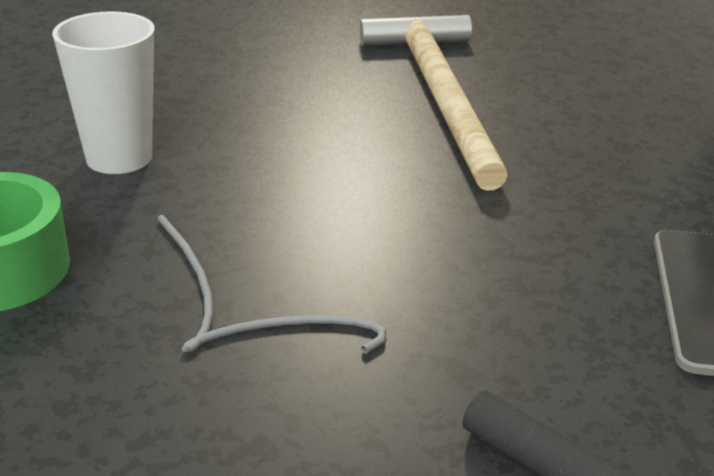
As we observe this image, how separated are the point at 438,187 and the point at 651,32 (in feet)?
1.355

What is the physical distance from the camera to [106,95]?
0.760 metres

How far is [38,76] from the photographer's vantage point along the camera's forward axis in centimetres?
95.4

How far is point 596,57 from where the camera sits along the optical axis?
1.018 meters

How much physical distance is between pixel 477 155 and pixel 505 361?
0.220m

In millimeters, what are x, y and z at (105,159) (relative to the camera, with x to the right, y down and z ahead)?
(-196, -61, 797)

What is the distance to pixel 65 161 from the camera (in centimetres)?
82.0

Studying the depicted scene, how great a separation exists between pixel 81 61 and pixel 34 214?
0.395 feet

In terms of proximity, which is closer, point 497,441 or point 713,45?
point 497,441

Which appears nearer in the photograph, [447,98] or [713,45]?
[447,98]

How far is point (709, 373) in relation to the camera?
2.019 feet

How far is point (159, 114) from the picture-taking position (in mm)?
894

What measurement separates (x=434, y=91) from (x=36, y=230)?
1.303 feet

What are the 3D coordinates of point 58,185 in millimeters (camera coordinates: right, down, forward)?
(-231, -41, 789)

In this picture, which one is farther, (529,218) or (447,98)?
(447,98)

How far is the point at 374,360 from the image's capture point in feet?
2.045

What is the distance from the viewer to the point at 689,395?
1.978 feet
